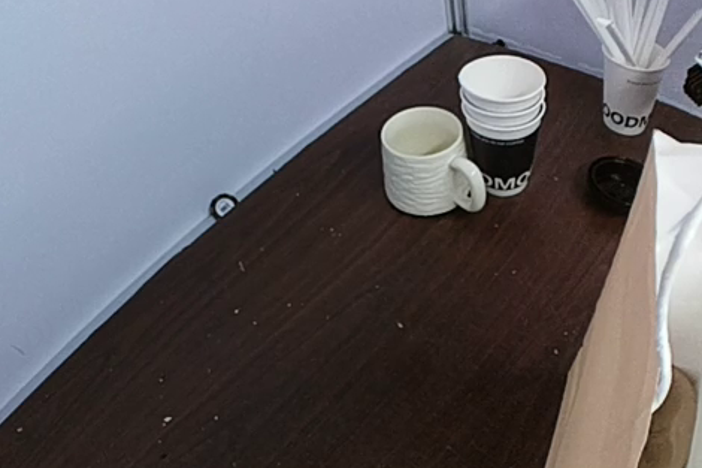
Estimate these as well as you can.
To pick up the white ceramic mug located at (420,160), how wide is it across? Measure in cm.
I'd estimate 9.1 centimetres.

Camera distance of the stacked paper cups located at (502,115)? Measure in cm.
I'd estimate 45.3 centimetres.

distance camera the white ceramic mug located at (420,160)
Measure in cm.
The depth is 50.1 centimetres.

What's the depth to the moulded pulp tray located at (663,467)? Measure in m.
0.299 metres from the camera.

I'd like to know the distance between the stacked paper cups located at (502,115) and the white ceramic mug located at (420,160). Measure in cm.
They're about 9.6 centimetres apart.

